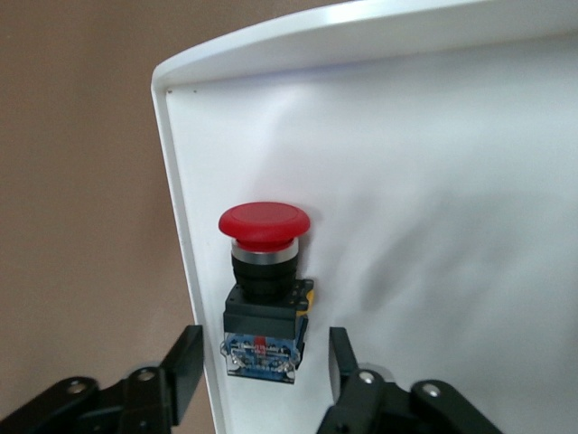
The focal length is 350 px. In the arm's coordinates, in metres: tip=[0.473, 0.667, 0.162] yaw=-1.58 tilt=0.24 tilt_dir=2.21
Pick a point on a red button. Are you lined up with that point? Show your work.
Red button: at (264, 276)
Spot straight below the gripper: (277, 322)
Offset right in the picture: about -0.007 m
Offset up in the picture: about 0.025 m
Picture right, in the arm's axes = (cos(yaw), sin(yaw)) = (cos(-1.58), sin(-1.58)) = (-0.009, -1.000)
Picture up, in the arm's axes = (-sin(yaw), cos(yaw)) = (1.000, -0.009)
Move = offset right * picture right + offset up * picture up = -0.007 * (-0.009, -1.000) + 0.025 * (1.000, -0.009) = (0.025, 0.007) m
New position = tip + move = (0.473, 0.667) + (0.025, 0.007) = (0.498, 0.674) m
Distance to move = sqrt(0.025^2 + 0.007^2) = 0.026 m
Lined up (within 0.02 m)? 0.026 >= 0.02, so no
